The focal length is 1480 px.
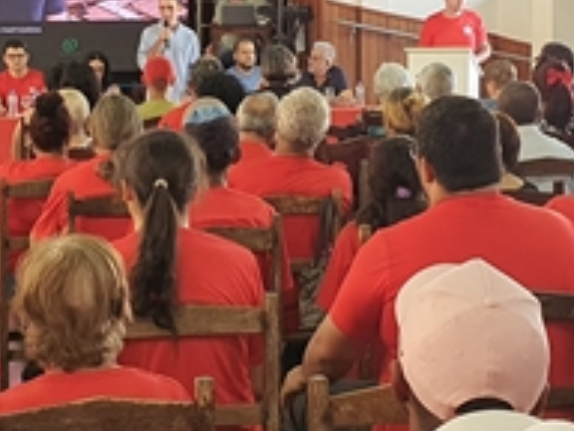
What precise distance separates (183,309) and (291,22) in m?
11.6

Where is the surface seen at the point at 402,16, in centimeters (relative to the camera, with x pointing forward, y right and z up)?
(1431, 111, 192)

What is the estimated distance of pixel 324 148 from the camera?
20.4 feet

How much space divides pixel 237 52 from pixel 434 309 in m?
8.46

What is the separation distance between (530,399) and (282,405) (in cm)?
152

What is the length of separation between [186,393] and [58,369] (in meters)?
0.41

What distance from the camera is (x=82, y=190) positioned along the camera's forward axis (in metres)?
4.91

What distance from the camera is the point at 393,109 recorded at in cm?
584

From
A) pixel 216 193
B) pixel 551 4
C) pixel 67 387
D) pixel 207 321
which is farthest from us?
pixel 551 4

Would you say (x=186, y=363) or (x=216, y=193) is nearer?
(x=186, y=363)

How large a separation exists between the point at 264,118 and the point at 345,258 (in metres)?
1.59

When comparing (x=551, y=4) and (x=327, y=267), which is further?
(x=551, y=4)

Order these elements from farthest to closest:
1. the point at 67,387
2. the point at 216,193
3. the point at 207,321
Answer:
the point at 216,193 > the point at 207,321 > the point at 67,387

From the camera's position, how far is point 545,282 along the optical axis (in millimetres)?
3438

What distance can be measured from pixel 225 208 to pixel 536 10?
5.94 metres

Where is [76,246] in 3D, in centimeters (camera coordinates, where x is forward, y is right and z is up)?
(267, -38, -6)

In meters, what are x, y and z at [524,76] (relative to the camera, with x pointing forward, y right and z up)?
(13.20, 2.10, 1.23)

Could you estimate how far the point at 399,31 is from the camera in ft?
46.8

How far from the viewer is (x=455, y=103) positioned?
3.65m

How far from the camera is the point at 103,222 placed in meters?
4.94

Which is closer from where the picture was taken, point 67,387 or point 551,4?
point 67,387

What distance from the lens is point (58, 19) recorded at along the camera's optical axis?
50.7 ft

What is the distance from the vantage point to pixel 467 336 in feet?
6.63
